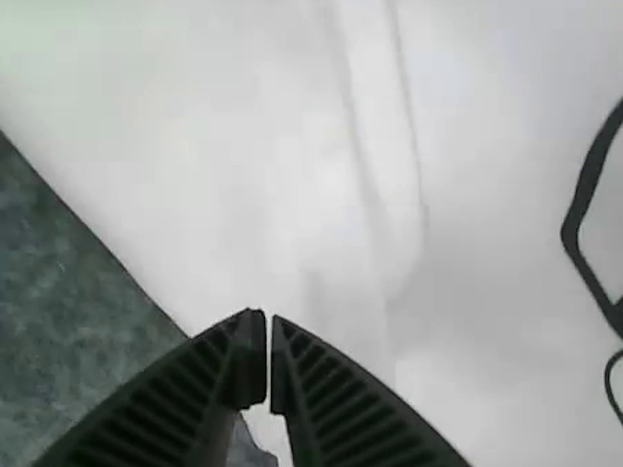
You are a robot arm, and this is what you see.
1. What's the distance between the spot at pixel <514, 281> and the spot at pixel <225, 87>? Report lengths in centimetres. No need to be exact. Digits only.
10
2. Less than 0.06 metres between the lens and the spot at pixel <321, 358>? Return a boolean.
False
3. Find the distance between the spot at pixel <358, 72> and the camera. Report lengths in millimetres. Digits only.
152
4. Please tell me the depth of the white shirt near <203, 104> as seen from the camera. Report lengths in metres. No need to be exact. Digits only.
0.15
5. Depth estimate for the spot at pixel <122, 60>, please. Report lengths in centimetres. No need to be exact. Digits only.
15
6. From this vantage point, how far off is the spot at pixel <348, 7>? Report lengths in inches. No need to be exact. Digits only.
6
